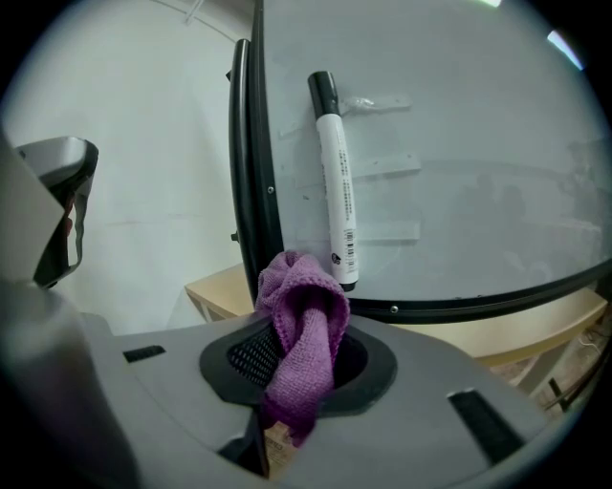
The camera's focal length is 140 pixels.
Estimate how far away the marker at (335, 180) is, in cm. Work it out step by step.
Physical span ~ 1.5 cm
Opposite edges: (325, 182), (351, 179)
Span in the image = sqrt((351 - 325)**2 + (182 - 179)**2) = 26 px
Distance = focal length * physical span / span in the image = 140 * 1.5 / 26 = 8.1 cm
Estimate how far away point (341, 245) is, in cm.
8.2
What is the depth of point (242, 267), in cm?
51.2
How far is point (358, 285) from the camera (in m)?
0.094
